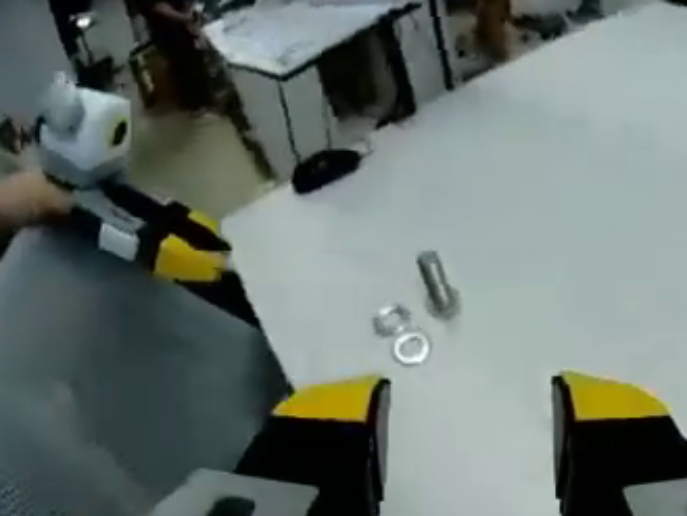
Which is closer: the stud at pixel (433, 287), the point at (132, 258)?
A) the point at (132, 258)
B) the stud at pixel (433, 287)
A
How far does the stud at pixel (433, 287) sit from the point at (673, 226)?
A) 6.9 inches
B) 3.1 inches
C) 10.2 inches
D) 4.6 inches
C
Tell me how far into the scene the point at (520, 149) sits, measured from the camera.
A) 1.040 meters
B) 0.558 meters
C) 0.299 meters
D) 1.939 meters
B
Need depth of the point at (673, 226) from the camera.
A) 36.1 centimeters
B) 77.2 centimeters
A
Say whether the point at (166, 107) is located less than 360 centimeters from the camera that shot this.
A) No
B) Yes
A
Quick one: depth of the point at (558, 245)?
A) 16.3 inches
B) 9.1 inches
A
